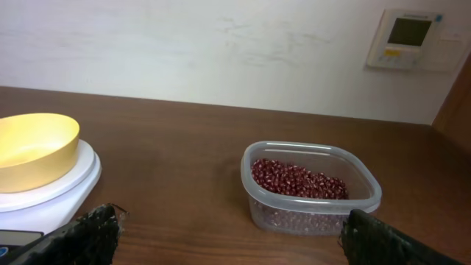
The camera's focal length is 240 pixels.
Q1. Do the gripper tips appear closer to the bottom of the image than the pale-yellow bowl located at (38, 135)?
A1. Yes

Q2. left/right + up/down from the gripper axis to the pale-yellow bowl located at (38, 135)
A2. Left: 27.2 cm, down: 6.9 cm

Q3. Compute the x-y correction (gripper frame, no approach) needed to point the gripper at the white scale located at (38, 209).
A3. Left: 21.9 cm, down: 11.7 cm

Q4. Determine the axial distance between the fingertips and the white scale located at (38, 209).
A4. 13.1 cm

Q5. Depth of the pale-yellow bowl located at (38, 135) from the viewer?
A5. 32.9 cm

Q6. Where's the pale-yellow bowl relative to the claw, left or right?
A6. Left

